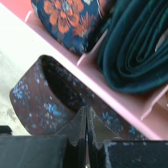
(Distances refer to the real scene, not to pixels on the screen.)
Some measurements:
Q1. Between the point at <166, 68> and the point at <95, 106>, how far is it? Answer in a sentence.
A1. The point at <166, 68> lies at a distance from the point at <95, 106> of about 0.105 meters.

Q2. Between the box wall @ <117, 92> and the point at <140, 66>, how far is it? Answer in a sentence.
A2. The box wall @ <117, 92> lies at a distance from the point at <140, 66> of about 0.036 meters.

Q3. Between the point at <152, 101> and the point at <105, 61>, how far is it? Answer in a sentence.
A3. The point at <152, 101> lies at a distance from the point at <105, 61> of about 0.044 meters.

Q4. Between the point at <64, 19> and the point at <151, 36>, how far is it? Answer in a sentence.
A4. The point at <64, 19> lies at a distance from the point at <151, 36> of about 0.074 meters.

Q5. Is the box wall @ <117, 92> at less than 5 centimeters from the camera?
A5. nope

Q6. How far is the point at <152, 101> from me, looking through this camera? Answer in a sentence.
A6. The z-distance from the camera to the point at <152, 101> is 0.110 meters.

